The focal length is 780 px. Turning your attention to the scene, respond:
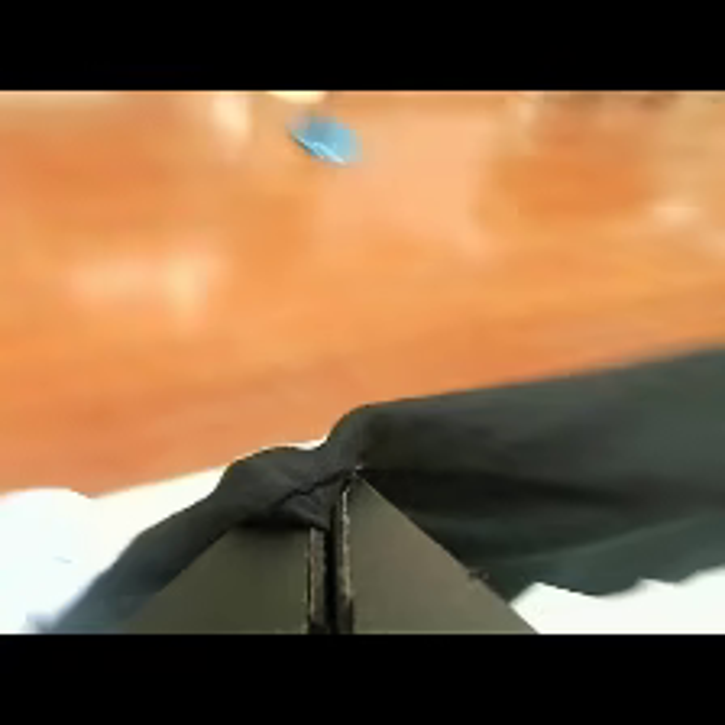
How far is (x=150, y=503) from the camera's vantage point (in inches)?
29.32

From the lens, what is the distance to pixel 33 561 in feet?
2.220

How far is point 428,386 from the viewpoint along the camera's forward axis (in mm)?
926

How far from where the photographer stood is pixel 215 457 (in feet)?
2.609
